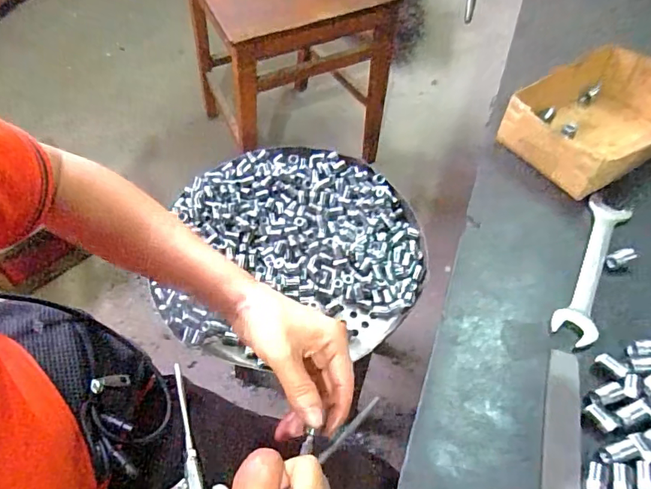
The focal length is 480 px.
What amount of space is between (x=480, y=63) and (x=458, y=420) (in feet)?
4.969

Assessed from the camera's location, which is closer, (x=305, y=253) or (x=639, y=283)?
(x=639, y=283)

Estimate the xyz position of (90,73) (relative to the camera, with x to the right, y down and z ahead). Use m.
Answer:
(-0.834, -0.607, 1.639)

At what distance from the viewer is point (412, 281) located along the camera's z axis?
2.159ft

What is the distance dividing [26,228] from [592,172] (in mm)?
478

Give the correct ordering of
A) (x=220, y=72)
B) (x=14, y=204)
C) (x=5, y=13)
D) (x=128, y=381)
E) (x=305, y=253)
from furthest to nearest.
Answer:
(x=5, y=13) > (x=220, y=72) > (x=305, y=253) > (x=128, y=381) > (x=14, y=204)

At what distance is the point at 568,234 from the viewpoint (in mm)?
477

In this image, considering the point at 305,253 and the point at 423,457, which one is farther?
the point at 305,253

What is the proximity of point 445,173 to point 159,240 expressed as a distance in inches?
44.59

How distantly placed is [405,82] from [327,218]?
98.6 cm

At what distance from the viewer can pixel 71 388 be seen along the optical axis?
0.383 meters

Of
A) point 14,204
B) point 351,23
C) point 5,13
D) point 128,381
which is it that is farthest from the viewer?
point 5,13

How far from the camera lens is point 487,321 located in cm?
41.3

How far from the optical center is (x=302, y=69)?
1.035m

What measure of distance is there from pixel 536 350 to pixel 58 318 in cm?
41.8

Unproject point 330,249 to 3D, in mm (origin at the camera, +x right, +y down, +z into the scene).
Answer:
(6, 8, 691)

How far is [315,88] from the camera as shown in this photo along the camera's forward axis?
1527mm

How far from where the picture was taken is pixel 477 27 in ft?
5.437

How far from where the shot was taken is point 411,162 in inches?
54.82

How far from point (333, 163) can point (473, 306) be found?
40.5 cm

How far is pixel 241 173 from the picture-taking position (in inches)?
30.54

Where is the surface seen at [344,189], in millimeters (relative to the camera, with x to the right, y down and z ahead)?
(26, -82, 739)

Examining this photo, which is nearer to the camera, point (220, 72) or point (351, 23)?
point (351, 23)
